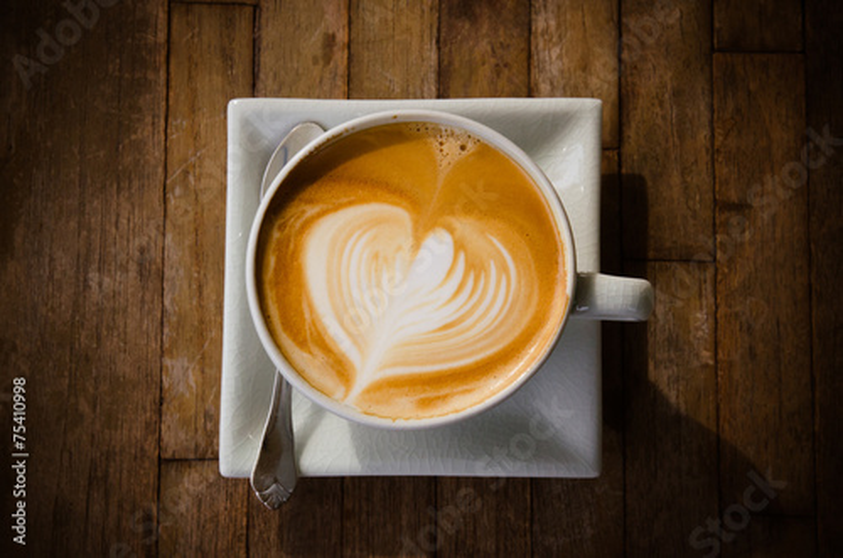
Operator: Estimate, in the real 3D scene, the distance from the square plate at <476, 440> to the spot at pixel <447, 275>. (in mm) Use a full sentence.
Robot: The straight-line distance between the square plate at <476, 440> and the spot at pixel <447, 275> is 72 millimetres.
Operator: Can you tell if the square plate at <476, 440> is closer to the camera than the white coffee cup at <577, 285>? Return a boolean.
Robot: false
Operator: What's the z-distance of the metal spoon at <280, 412> from the camera? (in mm) Use a full sentence.
Robot: The metal spoon at <280, 412> has a depth from the camera of 287 millimetres.
Operator: Which sits in front relative to the camera, the spot at pixel <813, 348> or the coffee cup at <418, 272>? Use a full sentence.
Robot: Of the spot at pixel <813, 348> and the coffee cup at <418, 272>, the shallower in depth is the coffee cup at <418, 272>.
Operator: farther from camera: the spot at pixel <300, 179> or the spot at pixel <720, 420>? Use a full sentence.
Robot: In terms of distance to the camera, between the spot at pixel <300, 179> and the spot at pixel <720, 420> the larger belongs to the spot at pixel <720, 420>.
Operator: Estimate how far from the lens the spot at pixel <447, 275> is. (in mm) Use a full sentence.
Robot: From where the picture was taken, the spot at pixel <447, 275> is about 258 millimetres away.
Operator: What's the as-the-crow-flies distance from the white coffee cup at <577, 285> to the coffee cup at <418, 272>? (in mm) Use a full sentence.
Robot: The Euclidean distance from the white coffee cup at <577, 285> to the coffee cup at <418, 272> measures 52 millimetres.
